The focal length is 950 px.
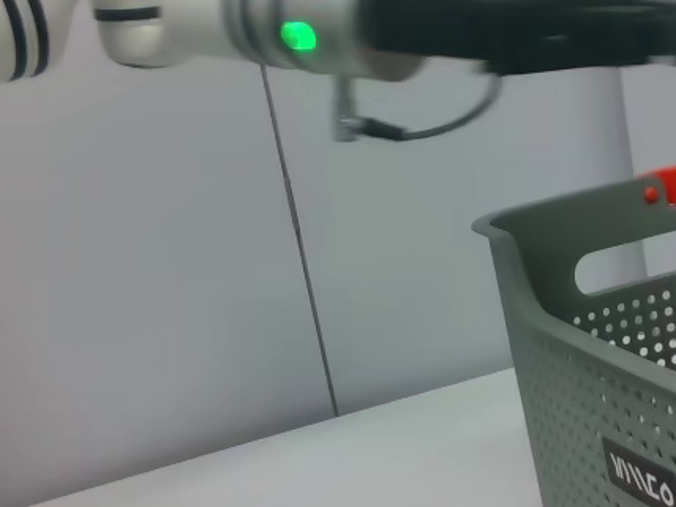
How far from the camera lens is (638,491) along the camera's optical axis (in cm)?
40.7

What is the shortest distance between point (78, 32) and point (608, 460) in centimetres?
54.1

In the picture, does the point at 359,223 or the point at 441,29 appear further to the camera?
the point at 359,223

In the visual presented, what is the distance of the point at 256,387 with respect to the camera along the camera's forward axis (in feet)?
2.78

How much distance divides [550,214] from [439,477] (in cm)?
23.1

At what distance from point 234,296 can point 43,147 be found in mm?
198

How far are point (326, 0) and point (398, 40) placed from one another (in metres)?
0.04

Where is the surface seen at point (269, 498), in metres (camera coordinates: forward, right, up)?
(0.708, -0.051, -0.181)

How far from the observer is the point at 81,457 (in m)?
0.83

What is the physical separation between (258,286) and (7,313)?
20.6 centimetres

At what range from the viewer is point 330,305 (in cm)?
84.9

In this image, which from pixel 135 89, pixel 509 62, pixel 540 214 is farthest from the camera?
pixel 135 89

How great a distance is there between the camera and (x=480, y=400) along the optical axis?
0.81 m

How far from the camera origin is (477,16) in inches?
17.74

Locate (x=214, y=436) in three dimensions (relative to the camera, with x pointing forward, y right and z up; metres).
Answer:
(0.846, -0.109, -0.161)

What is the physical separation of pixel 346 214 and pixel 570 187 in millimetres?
213

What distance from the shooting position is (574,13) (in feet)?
1.43

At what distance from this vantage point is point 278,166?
2.689ft

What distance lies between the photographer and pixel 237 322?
0.83m

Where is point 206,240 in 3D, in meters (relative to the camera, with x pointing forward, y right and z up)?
(0.817, -0.112, 0.011)

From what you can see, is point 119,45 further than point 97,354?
No

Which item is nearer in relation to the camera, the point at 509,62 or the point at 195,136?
the point at 509,62

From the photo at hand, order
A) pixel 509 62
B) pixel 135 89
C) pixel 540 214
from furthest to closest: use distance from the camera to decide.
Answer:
pixel 135 89
pixel 540 214
pixel 509 62
